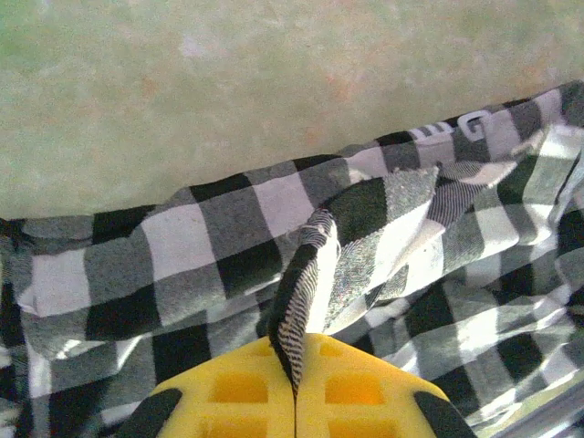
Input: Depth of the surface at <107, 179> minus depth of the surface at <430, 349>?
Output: About -0.058 metres
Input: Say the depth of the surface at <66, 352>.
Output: About 0.217 metres
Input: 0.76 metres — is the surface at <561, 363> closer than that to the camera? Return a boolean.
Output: True
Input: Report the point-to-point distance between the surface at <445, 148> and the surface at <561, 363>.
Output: About 0.238 metres
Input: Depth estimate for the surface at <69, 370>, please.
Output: About 0.230 metres
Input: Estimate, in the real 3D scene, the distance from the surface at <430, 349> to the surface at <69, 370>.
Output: About 0.269 metres
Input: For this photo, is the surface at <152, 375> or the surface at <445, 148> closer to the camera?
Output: The surface at <152, 375>
